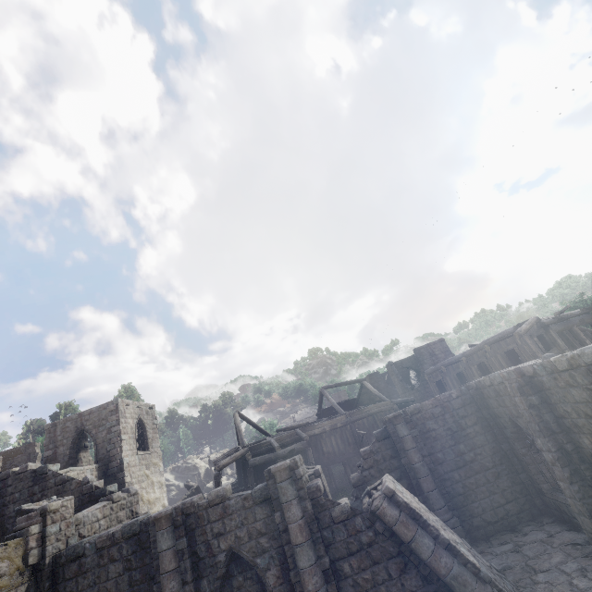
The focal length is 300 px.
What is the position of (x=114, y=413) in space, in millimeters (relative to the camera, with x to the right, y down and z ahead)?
(-14718, 9550, 23969)

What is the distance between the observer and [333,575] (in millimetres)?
9570

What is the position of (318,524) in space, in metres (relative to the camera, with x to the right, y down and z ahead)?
(0.79, 7.96, 10.30)

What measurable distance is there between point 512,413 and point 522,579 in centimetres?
557

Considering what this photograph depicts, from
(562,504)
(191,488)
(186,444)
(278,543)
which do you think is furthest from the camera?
(186,444)

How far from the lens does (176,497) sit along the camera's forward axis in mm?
38250

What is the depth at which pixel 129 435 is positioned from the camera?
958 inches

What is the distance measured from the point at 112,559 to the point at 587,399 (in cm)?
1676

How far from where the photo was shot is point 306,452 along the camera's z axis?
22469mm

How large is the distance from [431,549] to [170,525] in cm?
886

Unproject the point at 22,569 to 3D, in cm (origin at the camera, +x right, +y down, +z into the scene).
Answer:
(-959, 959, 1038)

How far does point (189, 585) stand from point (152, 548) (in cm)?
180

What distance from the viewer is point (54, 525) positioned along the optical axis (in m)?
11.6

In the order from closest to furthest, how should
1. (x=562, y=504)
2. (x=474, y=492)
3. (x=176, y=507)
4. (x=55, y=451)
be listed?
(x=176, y=507), (x=562, y=504), (x=474, y=492), (x=55, y=451)

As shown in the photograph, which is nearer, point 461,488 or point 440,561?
point 440,561

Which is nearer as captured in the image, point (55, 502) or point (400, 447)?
point (55, 502)

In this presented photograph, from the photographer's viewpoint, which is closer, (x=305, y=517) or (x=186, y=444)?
(x=305, y=517)

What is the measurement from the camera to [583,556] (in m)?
9.86

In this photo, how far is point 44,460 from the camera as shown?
22.8 m

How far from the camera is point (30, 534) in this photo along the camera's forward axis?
1091cm

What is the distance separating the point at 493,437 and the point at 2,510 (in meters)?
27.1

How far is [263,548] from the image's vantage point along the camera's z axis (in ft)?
33.7

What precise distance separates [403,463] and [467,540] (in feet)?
11.8
